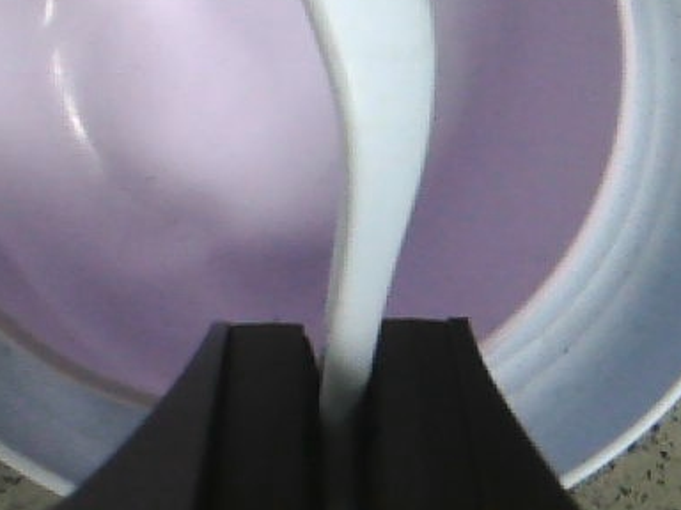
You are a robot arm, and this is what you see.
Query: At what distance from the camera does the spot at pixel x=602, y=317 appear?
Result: The spot at pixel x=602, y=317 appears at a camera distance of 20.9 centimeters.
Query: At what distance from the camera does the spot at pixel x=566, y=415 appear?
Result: The spot at pixel x=566, y=415 appears at a camera distance of 19.8 centimeters.
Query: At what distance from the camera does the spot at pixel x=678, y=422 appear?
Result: The spot at pixel x=678, y=422 appears at a camera distance of 24.0 centimeters.
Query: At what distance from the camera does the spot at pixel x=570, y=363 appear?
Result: The spot at pixel x=570, y=363 appears at a camera distance of 20.5 centimeters.
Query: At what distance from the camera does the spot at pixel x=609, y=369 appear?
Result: The spot at pixel x=609, y=369 appears at a camera distance of 20.2 centimeters.
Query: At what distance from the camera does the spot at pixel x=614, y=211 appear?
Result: The spot at pixel x=614, y=211 appears at a camera distance of 21.5 centimeters.
